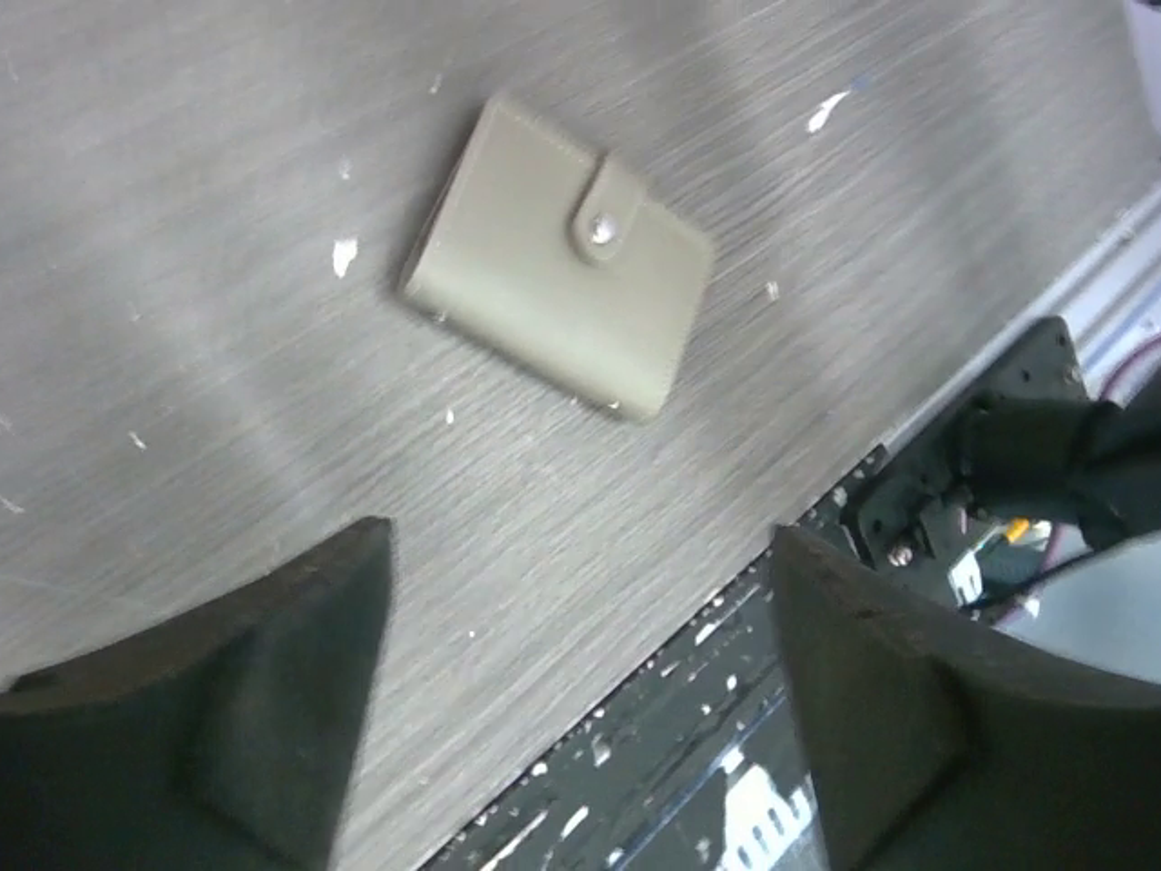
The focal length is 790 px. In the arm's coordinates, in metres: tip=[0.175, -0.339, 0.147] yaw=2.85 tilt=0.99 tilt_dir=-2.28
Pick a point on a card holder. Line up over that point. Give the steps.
Card holder: at (557, 267)
Going straight down, the gripper lands at: (378, 493)
Offset right in the image ≈ 0.057 m
Offset up in the image ≈ 0.079 m
Image right, in the arm's axes = (cos(yaw), sin(yaw)) = (cos(2.85), sin(2.85)) = (-0.958, 0.287)
Image up, in the arm's axes = (-sin(yaw), cos(yaw)) = (-0.287, -0.958)
Move = offset right × image right + offset up × image up = 0.057 × (-0.958, 0.287) + 0.079 × (-0.287, -0.958) = (-0.077, -0.059) m
Target = tip + move = (0.175, -0.339) + (-0.077, -0.059) = (0.098, -0.398) m
Length of the move = √((-0.077)² + (-0.059)²) = 0.097 m
Lined up to begin with (within 0.02 m)? 0.097 ≥ 0.02, so no
